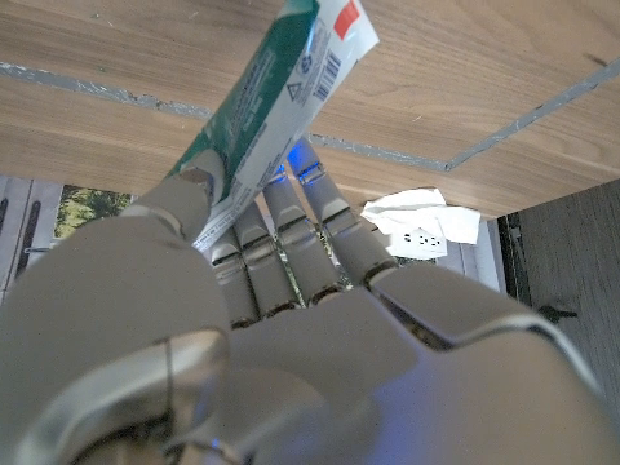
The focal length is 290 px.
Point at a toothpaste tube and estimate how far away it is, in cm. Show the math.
Location: (271, 96)
Edge pixels: (232, 89), (296, 139)
Size in pixels = √((296 - 232)² + (139 - 89)²) = 81 px
True size ≈ 2.9 cm
Depth = focal length × true size / size in pixels = 290 × 2.9 / 81 = 10.4 cm
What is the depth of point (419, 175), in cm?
39.6
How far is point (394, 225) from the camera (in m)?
0.513
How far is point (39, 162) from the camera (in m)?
0.430
